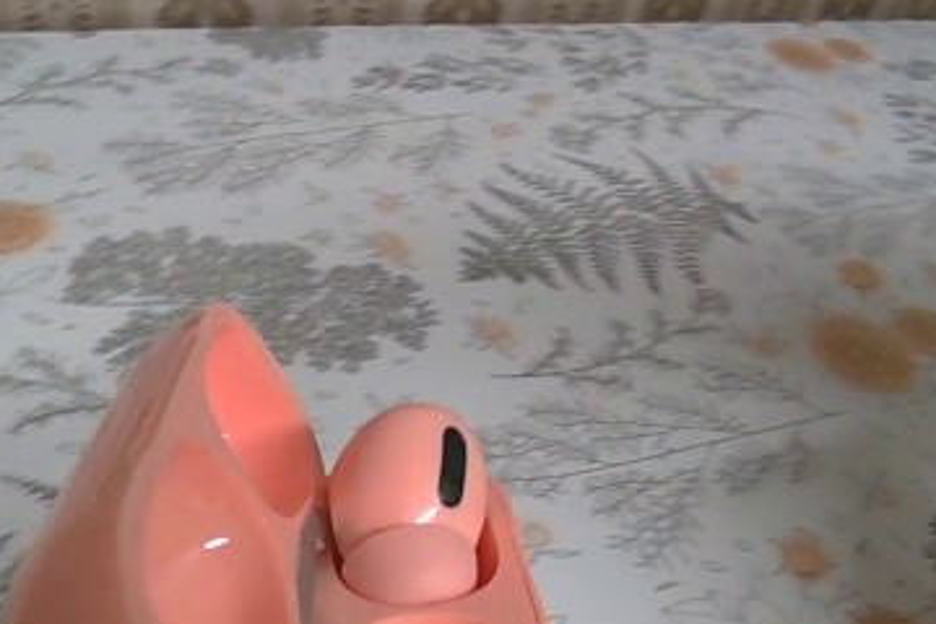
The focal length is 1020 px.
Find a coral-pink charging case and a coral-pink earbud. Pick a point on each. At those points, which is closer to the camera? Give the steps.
Coral-pink charging case: at (139, 622), depth ≈ 5.3 cm
Coral-pink earbud: at (412, 474), depth ≈ 8.9 cm
Compare the depths: 5.3 < 8.9
Answer: coral-pink charging case
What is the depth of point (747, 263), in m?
0.435
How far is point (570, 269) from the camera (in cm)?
41.0
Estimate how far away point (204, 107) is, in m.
0.444
